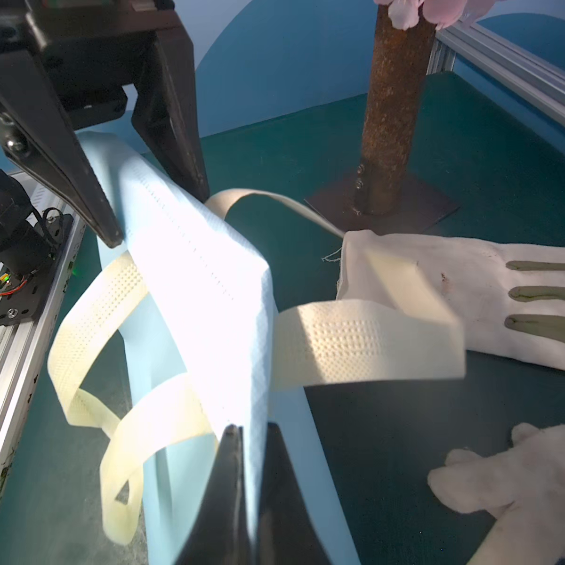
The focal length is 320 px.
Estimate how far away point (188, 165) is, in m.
0.168
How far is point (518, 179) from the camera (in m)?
0.427
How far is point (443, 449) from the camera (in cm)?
26.7
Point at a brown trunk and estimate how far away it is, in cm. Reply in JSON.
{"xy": [402, 50], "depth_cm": 28.1}
